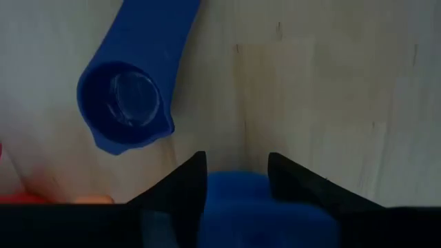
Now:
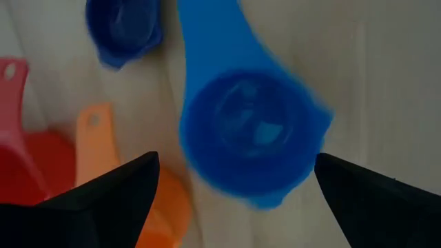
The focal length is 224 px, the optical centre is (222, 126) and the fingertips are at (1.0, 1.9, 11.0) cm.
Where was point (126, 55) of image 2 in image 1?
[129, 143]
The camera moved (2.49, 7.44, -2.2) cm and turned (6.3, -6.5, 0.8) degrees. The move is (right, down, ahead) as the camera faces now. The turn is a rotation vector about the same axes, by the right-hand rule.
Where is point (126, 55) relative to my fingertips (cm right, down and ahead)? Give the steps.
Same point in image 1: (129, 143)
Lens distortion: small
Without the rotation = (129, 143) rotated by (-6.3, 6.5, -0.8) degrees = (157, 168)
Disparity in y = 168 - 55 = 113 px
Pixels from centre = 168 - 126 = 42 px
Depth = (focal length * move down - pixels from centre * move ahead) / disparity = (224 * 7.44 - 42 * (-2.2)) / 113 = (1666.56 - (-92.4)) / 113 = 1758.96 / 113 = 15.6 cm
Right of the camera = (x - centre x) * depth / focal length = (126 - 222) * 15.6 / 224 = -6.7 cm
Down from the camera = (y - centre y) * depth / focal length = (55 - 126) * 15.6 / 224 = -4.9 cm
From the fingertips = (right, down, depth) - fingertips = (-6.7, -4.9, 15.6) - (1.0, 1.9, 11.0) = (-7.7, -6.8, 4.6) cm
Between the fingers? no
